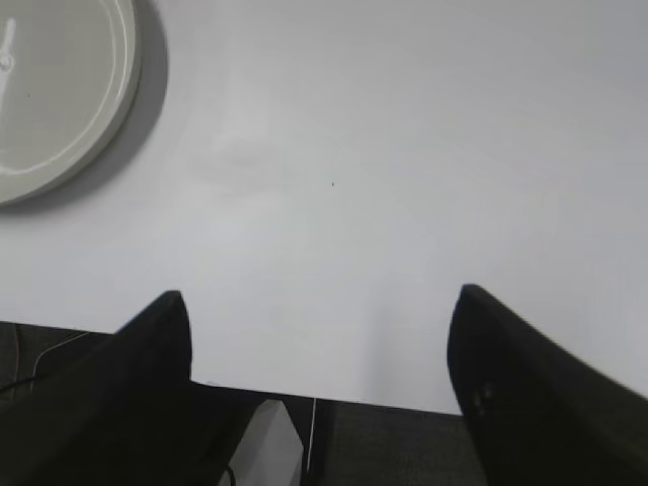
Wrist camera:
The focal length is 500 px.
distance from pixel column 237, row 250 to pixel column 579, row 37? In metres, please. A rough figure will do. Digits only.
0.25
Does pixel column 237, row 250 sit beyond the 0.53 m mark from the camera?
nope
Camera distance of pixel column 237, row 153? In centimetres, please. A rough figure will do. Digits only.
31
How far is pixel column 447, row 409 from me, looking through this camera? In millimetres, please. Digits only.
276
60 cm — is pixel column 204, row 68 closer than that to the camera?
yep
